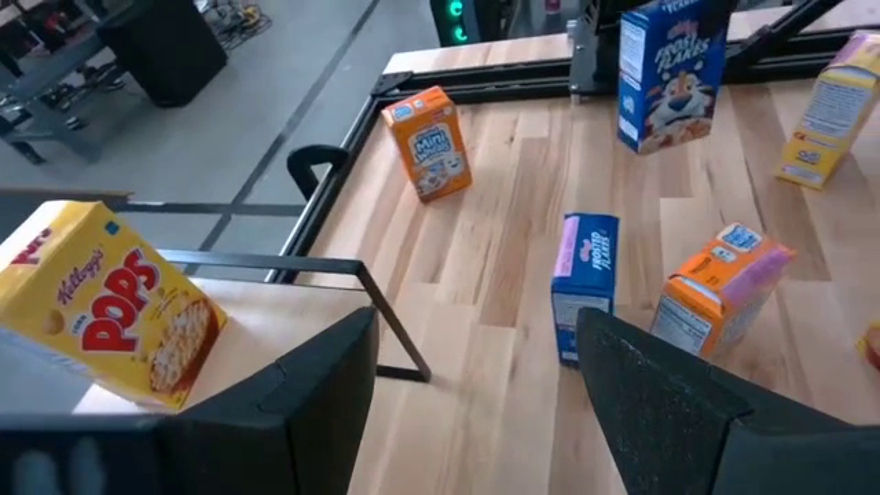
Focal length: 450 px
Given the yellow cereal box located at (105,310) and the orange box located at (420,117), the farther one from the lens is the orange box.
